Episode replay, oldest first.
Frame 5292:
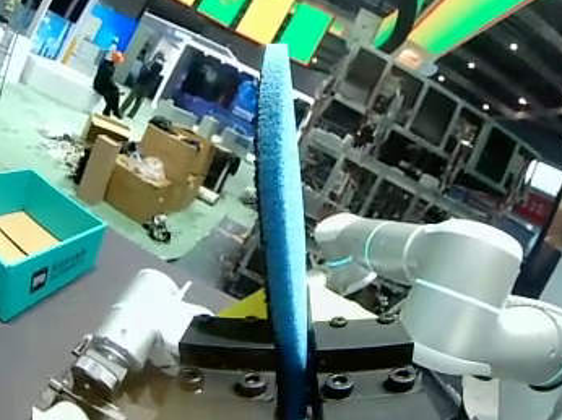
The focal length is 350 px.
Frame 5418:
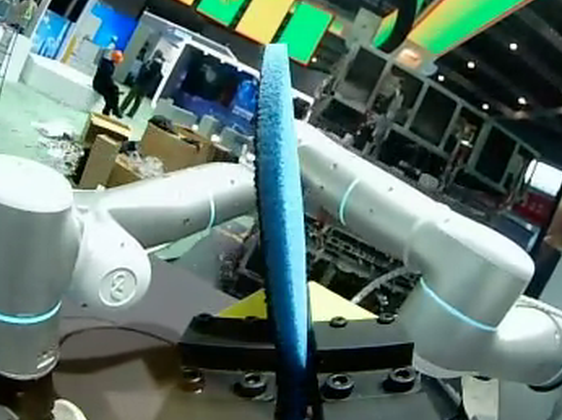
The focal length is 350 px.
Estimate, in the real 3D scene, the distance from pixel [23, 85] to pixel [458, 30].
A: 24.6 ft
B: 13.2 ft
A
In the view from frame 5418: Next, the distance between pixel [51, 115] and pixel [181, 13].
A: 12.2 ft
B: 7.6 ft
A
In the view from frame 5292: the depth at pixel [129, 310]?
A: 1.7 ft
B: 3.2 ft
A
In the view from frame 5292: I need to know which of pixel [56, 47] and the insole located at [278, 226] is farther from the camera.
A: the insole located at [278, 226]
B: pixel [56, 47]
B
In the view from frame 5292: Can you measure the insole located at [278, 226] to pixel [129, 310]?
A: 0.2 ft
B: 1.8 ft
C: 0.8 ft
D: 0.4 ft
B
